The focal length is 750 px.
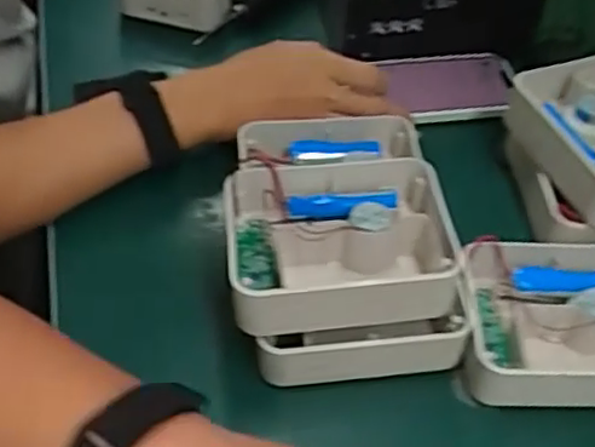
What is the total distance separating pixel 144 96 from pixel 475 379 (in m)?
0.299

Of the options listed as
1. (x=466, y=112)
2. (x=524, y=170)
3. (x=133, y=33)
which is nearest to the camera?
(x=524, y=170)

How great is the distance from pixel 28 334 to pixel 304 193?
0.586 ft

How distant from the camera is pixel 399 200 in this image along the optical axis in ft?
1.556

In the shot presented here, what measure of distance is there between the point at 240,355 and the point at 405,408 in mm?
155

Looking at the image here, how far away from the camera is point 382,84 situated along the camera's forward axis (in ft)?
1.876

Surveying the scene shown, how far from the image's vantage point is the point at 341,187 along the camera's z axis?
466mm

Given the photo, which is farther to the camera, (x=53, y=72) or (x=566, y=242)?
(x=53, y=72)

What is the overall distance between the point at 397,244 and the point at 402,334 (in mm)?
55

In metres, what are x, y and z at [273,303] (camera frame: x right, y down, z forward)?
(-0.012, 0.042, 0.403)

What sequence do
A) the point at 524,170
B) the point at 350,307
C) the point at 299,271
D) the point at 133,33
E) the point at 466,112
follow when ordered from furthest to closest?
1. the point at 133,33
2. the point at 466,112
3. the point at 524,170
4. the point at 299,271
5. the point at 350,307

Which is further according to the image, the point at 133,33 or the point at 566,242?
the point at 133,33

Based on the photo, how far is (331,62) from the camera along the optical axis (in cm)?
56.0

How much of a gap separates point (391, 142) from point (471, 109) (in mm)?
102

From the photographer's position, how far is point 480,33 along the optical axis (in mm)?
655

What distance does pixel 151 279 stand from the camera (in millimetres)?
597

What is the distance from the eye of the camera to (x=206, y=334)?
0.623 metres

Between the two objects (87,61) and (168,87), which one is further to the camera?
(87,61)

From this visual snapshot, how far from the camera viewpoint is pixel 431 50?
0.658 m

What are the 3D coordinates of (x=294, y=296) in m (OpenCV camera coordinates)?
(-0.001, 0.038, 0.399)

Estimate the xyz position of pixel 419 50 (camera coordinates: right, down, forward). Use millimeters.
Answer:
(108, -154, 657)

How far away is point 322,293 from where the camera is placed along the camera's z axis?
0.400 m

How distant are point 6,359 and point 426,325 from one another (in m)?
0.218
